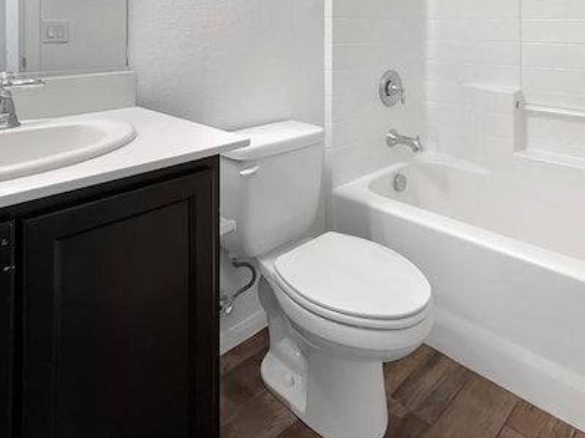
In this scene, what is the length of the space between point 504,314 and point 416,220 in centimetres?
43

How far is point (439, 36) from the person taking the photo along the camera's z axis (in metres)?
2.44

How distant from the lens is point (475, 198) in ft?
7.68

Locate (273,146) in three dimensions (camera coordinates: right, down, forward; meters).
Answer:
(-0.06, -0.22, 1.57)

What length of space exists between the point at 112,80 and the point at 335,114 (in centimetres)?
91

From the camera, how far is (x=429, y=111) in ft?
8.41

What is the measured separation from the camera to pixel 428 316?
4.55 ft

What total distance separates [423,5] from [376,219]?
3.91 feet

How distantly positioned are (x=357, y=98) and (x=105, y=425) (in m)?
1.58

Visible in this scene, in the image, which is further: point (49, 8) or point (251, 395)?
point (251, 395)

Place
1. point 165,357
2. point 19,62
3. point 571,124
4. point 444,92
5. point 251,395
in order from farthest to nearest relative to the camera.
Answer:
point 444,92
point 571,124
point 251,395
point 19,62
point 165,357

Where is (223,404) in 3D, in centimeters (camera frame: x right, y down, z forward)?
(-22, 59, 174)

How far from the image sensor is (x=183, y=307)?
3.64ft

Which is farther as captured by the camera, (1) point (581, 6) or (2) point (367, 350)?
(1) point (581, 6)

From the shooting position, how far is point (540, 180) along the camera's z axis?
2184 mm

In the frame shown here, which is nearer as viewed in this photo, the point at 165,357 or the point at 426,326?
the point at 165,357

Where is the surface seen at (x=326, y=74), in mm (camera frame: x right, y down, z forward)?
(139, -586, 2052)

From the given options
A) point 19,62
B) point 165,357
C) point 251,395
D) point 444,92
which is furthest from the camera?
point 444,92

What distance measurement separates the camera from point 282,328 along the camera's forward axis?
1.79 metres

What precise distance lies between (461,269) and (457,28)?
1.26 meters

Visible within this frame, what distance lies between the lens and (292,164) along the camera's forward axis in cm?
165

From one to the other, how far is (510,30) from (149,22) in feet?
5.13

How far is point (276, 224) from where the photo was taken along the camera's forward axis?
65.6 inches
